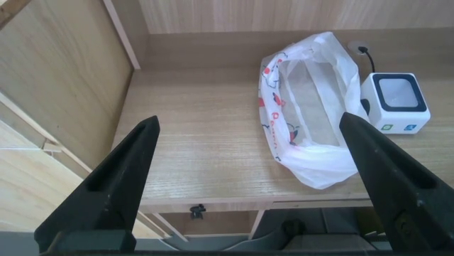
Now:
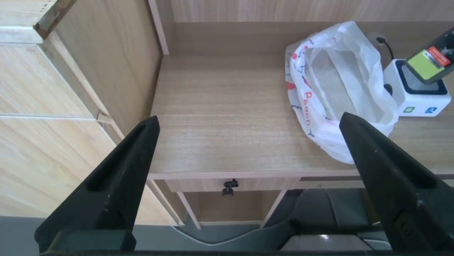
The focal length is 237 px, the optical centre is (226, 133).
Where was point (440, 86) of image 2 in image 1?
[420, 102]
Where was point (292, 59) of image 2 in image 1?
[264, 73]
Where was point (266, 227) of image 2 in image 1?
[254, 238]
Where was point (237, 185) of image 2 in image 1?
[204, 209]
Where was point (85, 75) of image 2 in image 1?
[20, 106]
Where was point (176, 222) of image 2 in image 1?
[160, 235]
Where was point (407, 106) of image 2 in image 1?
[385, 123]
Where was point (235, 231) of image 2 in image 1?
[222, 243]
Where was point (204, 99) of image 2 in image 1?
[172, 118]
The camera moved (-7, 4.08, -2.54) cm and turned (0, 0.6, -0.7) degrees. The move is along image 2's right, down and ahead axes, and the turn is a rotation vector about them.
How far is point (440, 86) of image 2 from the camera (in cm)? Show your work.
Match in image 1: (420, 102)
Lens distortion: small
With the camera's turn undone = (420, 102) rotated by (0, -0.6, 0.7) degrees = (416, 105)
Disparity in x = 416 - 440 = -24 px
Pixels from centre = 416 - 226 = 190 px
Depth = (focal length · move right - pixels from centre · move ahead) / disparity = (237 · (-7) - 190 · (-2.54)) / (-24) = (-1659 - (-482.6)) / (-24) = -1176.4 / (-24) = 49.0 cm
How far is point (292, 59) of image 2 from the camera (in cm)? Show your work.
Match in image 1: (264, 73)
Lens distortion: small
With the camera's turn undone = (264, 73) rotated by (0, -0.6, 0.7) degrees = (262, 74)
Disparity in x = 262 - 292 = -30 px
Pixels from centre = 262 - 226 = 36 px
Depth = (focal length · move right - pixels from centre · move ahead) / disparity = (237 · (-7) - 36 · (-2.54)) / (-30) = (-1659 - (-91.44)) / (-30) = -1567.56 / (-30) = 52.3 cm
